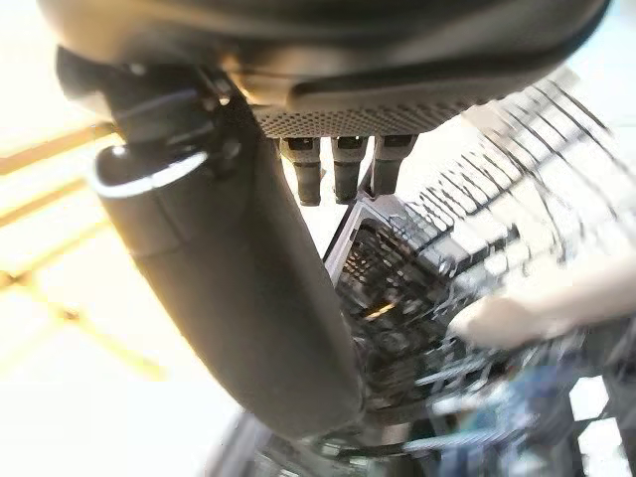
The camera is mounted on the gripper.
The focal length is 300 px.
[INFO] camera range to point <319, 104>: 6.4 centimeters.
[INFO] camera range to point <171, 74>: 4.6 centimeters.
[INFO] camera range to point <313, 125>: 8.1 centimeters.
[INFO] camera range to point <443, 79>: 5.5 centimeters.
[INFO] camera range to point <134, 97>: 4.7 centimeters.
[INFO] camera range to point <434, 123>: 7.9 centimeters.
